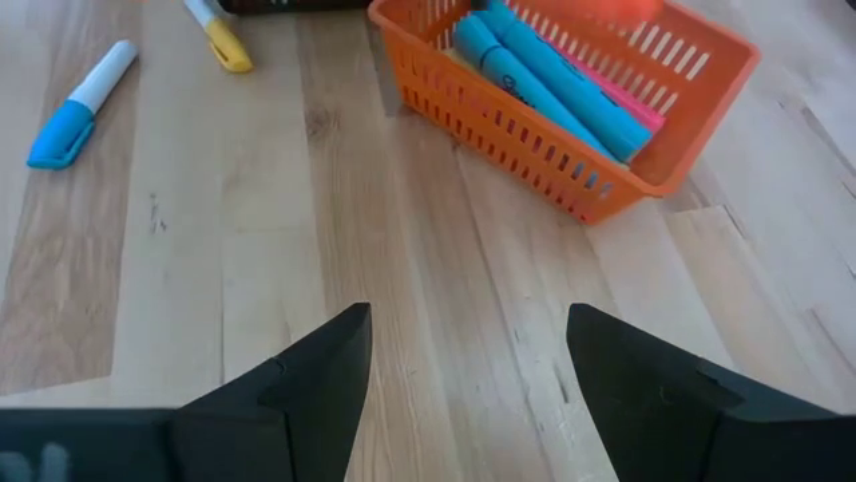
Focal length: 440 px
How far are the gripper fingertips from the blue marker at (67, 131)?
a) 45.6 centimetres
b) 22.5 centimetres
b
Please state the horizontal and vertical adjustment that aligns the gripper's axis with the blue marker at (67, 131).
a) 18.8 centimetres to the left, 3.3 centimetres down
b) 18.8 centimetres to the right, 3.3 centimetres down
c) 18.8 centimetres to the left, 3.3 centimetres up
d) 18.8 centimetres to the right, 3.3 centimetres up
c
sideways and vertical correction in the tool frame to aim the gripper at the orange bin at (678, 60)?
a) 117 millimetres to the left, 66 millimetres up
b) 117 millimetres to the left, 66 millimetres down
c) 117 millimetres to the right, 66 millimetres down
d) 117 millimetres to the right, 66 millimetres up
d
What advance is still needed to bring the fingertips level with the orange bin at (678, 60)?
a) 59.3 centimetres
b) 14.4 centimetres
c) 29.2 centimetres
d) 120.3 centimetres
b
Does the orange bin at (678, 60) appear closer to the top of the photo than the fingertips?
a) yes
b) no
a
